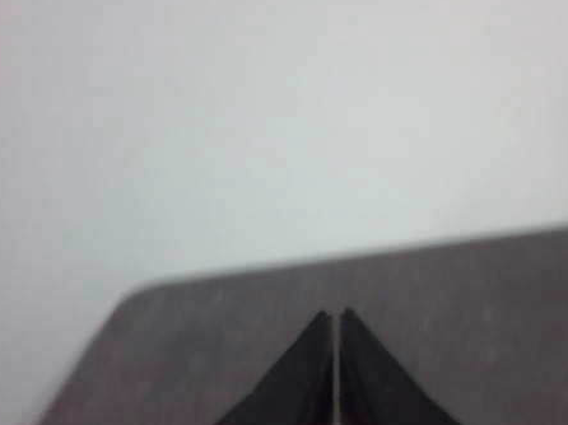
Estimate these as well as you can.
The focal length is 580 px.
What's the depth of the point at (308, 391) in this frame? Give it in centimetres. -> I'd estimate 8.9 cm.
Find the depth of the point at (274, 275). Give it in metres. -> Its depth is about 0.777 m.
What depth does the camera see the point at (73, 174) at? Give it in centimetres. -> I'd estimate 74.6 cm.
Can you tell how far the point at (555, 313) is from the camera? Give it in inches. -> It's 22.8 in away.
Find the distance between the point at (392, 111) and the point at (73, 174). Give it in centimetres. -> Looks like 40.5 cm.
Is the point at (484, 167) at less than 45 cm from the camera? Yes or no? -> No
